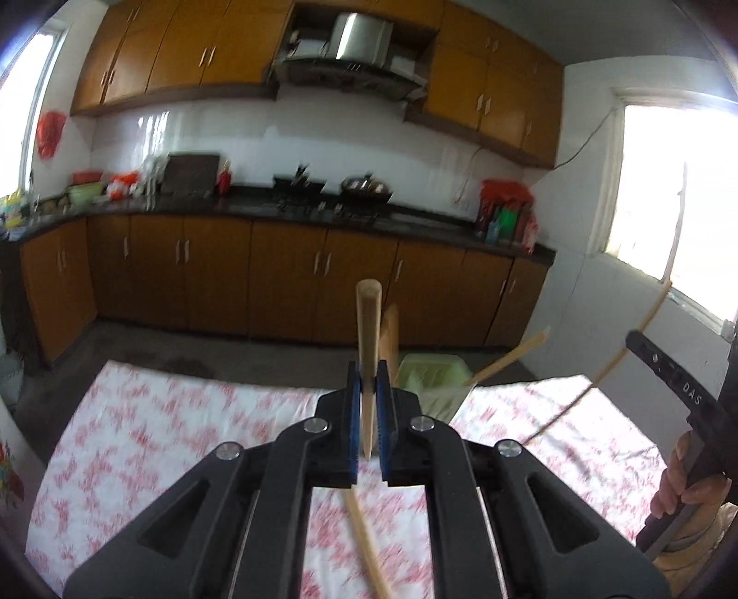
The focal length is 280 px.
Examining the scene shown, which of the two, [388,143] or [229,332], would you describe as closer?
[229,332]

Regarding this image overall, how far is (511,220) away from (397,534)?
2101 mm

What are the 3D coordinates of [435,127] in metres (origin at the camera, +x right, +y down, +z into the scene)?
(0.469, -1.187, 1.647)

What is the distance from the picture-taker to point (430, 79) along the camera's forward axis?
1255 millimetres

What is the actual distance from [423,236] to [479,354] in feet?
3.27

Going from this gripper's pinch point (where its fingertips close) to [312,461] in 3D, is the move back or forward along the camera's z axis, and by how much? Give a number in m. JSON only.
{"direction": "back", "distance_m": 0.067}

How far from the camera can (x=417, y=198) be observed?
192.7 cm

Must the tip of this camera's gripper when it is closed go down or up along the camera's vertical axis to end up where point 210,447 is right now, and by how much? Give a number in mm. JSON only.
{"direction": "down", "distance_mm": 169}

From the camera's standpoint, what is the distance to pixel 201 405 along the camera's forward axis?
1.225 ft

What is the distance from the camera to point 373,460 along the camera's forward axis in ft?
1.18

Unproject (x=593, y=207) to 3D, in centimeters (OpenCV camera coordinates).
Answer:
(145.6, -59.9, 131.5)

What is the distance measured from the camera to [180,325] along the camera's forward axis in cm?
139.8

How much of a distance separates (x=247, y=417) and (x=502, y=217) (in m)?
2.07

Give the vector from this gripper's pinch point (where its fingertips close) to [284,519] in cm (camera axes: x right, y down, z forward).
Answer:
(-1.6, 0.7, -9.0)

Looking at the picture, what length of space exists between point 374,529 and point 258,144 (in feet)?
6.50

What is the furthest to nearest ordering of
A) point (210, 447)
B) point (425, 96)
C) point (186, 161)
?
point (186, 161) → point (425, 96) → point (210, 447)

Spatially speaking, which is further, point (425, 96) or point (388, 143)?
point (388, 143)

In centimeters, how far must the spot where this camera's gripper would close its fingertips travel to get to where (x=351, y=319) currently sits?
147.4

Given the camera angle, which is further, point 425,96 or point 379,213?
point 379,213

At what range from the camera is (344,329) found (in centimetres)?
161.7

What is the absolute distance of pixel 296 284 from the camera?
1.44 m

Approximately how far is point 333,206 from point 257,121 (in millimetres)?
842

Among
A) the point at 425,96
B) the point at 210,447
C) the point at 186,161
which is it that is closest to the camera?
the point at 210,447

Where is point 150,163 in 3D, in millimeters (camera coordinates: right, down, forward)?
(-1472, -928, 1327)

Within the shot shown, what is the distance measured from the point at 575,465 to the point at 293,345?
1.52 metres

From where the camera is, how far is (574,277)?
1491 mm

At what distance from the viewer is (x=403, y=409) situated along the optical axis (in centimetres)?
8.5
